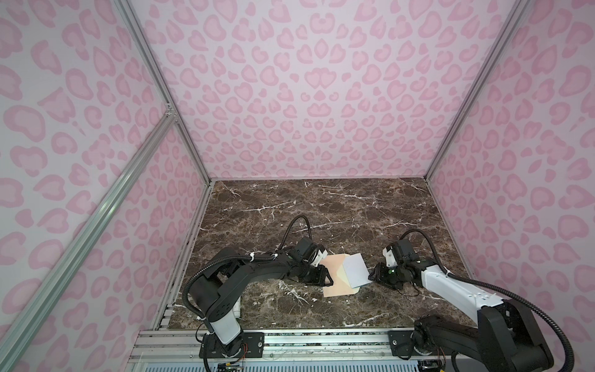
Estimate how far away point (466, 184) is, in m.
1.004
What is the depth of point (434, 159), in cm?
117.0
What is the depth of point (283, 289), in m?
0.866
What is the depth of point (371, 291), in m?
0.859
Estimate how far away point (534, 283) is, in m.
0.711
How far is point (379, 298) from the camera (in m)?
0.844
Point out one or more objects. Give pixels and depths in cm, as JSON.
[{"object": "aluminium frame diagonal bar", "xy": [141, 155], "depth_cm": 75.6}]
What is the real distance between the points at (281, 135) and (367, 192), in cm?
51.2
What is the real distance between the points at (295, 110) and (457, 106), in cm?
68.2
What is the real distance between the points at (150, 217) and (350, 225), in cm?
79.7
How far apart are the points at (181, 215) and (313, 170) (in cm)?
67.1
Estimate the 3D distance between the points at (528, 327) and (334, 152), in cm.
90.1
